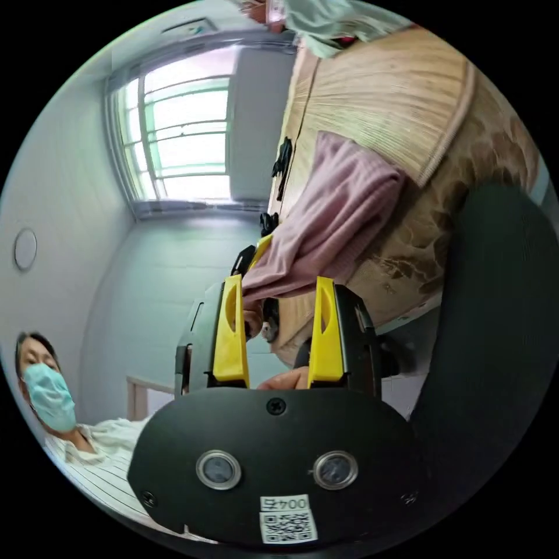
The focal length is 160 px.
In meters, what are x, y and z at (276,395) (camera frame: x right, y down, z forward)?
(-0.001, 0.038, 0.048)

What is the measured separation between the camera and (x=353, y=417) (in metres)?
0.04

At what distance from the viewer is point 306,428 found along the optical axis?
39 mm

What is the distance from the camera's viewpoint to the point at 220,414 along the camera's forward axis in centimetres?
4.2

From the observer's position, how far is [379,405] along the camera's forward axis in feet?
0.14

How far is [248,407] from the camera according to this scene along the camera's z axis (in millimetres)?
44

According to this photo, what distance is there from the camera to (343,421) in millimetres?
39

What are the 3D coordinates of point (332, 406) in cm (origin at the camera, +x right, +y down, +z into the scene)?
(1.7, 4.1, 4.4)

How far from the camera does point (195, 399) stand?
1.76 inches

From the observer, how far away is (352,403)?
44 mm

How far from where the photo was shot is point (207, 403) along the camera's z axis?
44mm

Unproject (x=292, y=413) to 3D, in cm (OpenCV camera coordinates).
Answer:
(0.4, 4.2, 4.3)
